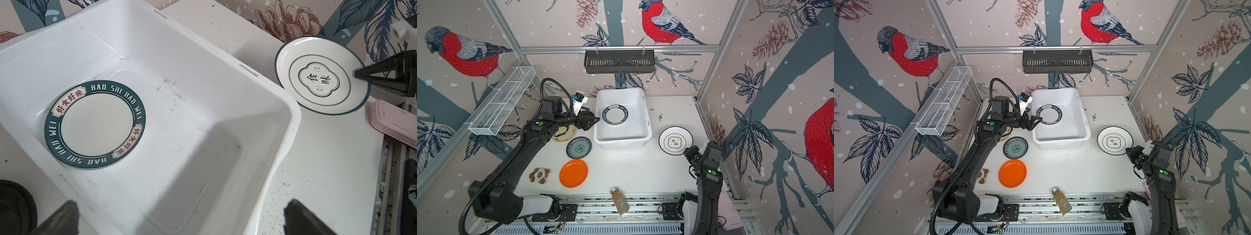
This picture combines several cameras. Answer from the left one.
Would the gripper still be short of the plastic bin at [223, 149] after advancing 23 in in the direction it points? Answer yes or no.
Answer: no
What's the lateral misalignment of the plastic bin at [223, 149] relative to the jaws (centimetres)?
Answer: right 9.3
